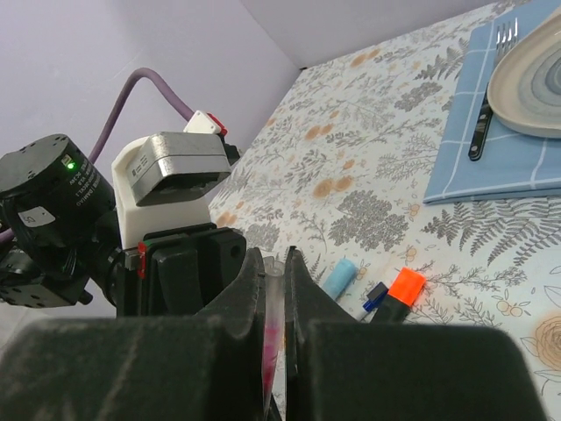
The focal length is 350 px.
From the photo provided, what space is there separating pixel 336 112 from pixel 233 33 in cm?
39.4

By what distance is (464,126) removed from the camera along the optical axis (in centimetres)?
41.1

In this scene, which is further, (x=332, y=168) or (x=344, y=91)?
(x=344, y=91)

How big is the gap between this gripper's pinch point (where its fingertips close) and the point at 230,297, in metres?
0.058

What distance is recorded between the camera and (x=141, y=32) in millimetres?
752

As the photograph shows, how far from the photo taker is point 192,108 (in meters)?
0.833

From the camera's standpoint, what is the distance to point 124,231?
0.182 m

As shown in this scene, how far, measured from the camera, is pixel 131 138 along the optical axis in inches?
30.34

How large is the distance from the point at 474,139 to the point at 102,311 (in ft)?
2.670

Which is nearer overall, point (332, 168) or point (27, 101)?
point (332, 168)

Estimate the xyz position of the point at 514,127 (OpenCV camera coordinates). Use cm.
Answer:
(23.8, -8.8, 34.7)

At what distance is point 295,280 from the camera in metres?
0.106

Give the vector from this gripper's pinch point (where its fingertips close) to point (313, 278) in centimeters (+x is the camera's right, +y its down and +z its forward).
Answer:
(4.4, 6.4, 30.1)

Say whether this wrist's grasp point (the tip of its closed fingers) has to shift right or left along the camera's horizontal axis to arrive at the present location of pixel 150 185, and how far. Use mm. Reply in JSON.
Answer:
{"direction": "left", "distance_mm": 61}

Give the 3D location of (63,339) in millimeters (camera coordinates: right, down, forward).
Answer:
(-21, 12, 34)

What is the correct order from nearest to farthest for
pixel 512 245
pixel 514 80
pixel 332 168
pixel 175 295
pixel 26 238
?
pixel 175 295
pixel 26 238
pixel 512 245
pixel 514 80
pixel 332 168

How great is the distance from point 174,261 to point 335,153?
45.2cm

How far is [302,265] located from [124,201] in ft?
0.355

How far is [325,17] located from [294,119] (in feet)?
0.755

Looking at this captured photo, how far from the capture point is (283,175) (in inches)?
26.31

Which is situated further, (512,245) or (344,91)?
(344,91)

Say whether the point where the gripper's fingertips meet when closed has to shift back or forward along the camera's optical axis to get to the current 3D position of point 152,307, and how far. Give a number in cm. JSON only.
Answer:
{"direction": "forward", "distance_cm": 3.5}

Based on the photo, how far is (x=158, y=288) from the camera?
0.596 ft

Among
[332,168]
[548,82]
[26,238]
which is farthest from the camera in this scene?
[332,168]

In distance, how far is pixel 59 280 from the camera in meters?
0.258

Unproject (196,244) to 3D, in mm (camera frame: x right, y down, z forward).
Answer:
(-49, 17, 199)

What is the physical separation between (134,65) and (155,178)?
2.363 ft
